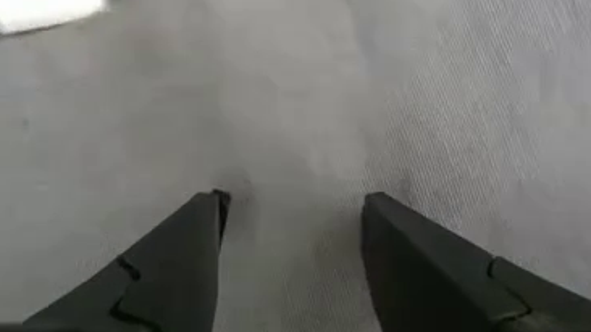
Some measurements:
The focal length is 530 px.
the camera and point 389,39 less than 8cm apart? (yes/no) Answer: No
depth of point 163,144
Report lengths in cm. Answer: Maybe 12.4cm.
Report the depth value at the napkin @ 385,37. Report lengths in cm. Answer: Estimated at 12.6cm.
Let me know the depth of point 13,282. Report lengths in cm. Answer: The camera is 11.9cm from point 13,282.
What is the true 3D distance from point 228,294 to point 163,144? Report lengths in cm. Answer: Around 3.8cm, point to point.
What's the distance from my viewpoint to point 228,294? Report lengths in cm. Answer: Estimated at 11.9cm.
